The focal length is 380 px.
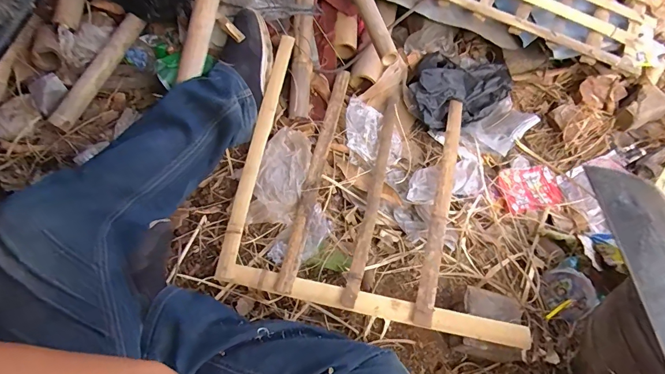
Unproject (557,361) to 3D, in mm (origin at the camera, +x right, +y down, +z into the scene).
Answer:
(391, 302, 655)

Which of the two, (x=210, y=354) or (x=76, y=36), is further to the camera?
(x=76, y=36)

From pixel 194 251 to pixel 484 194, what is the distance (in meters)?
0.588

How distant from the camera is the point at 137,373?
1.107 feet

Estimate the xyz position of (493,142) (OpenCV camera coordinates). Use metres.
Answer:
(0.376, -0.103, 0.877)

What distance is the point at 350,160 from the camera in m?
0.793

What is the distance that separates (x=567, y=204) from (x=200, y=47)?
0.851m

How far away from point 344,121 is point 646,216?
627 mm

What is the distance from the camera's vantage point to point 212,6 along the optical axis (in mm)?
774

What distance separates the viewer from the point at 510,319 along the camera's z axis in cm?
62.1

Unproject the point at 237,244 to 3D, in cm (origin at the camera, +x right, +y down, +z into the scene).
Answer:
(-17.1, 10.3, 67.9)

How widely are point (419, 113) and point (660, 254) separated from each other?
0.667 meters

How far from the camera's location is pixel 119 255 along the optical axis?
0.556 metres

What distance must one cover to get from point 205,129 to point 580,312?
0.760 metres

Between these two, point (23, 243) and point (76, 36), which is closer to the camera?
point (23, 243)

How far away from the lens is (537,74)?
0.963m

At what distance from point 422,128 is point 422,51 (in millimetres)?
228

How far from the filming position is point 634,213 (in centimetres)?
27.3

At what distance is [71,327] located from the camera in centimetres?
48.1

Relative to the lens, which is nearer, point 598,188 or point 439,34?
point 598,188

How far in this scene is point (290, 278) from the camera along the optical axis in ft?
2.116

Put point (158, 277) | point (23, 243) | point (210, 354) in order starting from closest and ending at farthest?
1. point (23, 243)
2. point (210, 354)
3. point (158, 277)

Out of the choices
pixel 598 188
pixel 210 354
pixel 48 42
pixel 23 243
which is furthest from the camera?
pixel 48 42
